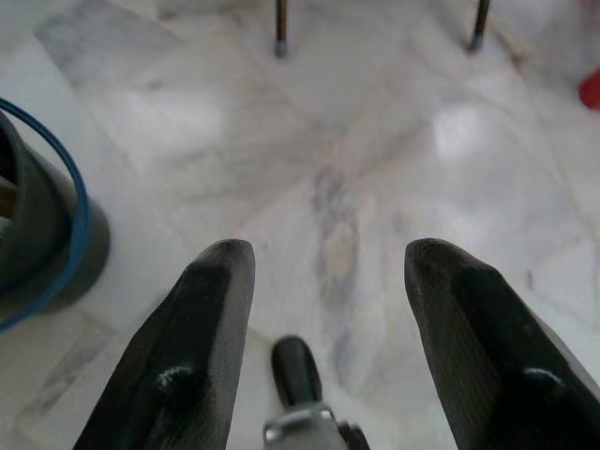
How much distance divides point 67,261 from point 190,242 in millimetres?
202

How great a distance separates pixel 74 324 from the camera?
2.037 feet

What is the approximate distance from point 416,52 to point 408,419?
714mm

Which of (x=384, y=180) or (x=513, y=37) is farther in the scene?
(x=513, y=37)

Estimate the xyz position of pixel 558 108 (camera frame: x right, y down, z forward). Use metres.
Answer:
(0.540, -0.245, 0.800)

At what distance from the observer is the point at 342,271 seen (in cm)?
65.4

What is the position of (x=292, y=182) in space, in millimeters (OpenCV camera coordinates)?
(-17, -76, 694)

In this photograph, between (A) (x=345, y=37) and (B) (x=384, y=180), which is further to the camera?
(A) (x=345, y=37)

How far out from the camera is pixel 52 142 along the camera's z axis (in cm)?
49.1

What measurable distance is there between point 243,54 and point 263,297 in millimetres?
510

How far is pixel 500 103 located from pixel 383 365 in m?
0.582

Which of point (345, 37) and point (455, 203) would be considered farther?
point (345, 37)

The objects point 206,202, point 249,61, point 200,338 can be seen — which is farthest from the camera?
point 249,61

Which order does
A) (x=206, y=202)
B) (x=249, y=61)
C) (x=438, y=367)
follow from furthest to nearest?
(x=249, y=61) > (x=206, y=202) > (x=438, y=367)

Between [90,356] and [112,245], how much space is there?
0.182m

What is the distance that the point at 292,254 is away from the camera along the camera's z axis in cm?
65.8

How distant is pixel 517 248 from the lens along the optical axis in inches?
26.88

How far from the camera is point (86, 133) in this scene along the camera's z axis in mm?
711

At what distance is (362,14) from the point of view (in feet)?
2.748

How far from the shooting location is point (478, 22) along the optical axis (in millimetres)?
786

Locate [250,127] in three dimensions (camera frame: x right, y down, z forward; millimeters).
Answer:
(-99, -186, 739)

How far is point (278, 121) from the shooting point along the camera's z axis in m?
0.745

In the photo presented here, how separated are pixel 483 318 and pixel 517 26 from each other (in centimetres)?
99.8
